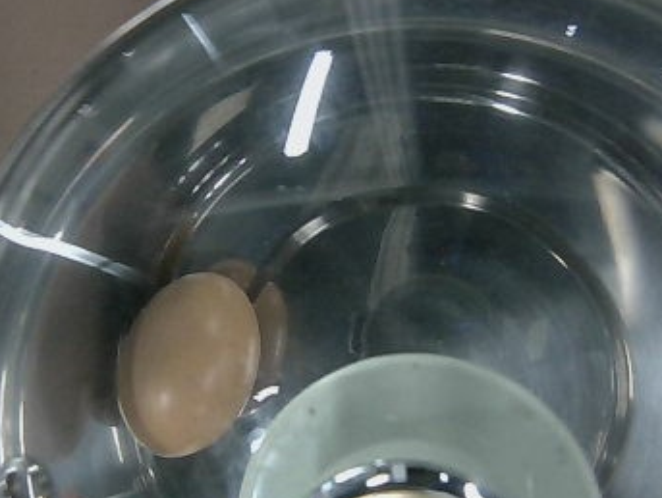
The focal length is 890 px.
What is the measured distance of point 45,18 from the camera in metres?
0.345

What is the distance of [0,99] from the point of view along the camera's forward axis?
350 millimetres

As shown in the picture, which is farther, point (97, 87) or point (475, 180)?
point (475, 180)

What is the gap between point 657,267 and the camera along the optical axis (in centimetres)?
26.7

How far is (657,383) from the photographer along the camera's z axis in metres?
0.276

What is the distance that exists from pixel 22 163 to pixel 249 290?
0.098 metres

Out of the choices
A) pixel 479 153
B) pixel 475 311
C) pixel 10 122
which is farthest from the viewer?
pixel 10 122

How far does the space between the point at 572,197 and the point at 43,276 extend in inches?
6.06

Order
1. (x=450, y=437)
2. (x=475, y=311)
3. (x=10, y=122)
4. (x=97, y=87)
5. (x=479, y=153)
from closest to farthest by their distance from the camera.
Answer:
(x=450, y=437) → (x=97, y=87) → (x=479, y=153) → (x=475, y=311) → (x=10, y=122)

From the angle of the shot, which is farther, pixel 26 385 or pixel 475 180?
pixel 475 180

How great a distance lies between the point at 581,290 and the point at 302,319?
0.091m

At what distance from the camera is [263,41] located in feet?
0.715

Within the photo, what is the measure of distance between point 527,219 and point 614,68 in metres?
0.080

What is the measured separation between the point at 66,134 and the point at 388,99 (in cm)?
8.7

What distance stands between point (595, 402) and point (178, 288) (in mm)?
137

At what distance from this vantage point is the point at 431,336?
292 mm

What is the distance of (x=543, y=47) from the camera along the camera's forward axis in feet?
0.693

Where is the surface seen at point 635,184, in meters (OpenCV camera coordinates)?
(0.088, -0.019, 0.255)

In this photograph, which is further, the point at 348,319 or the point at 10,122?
the point at 10,122

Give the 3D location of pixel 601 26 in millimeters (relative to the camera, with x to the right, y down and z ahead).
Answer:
(61, -50, 201)

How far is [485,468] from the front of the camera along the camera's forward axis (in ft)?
0.499

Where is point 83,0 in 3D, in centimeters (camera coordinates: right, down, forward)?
(-9.4, -9.4, 34.2)

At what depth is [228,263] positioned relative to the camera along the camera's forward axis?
0.287 meters
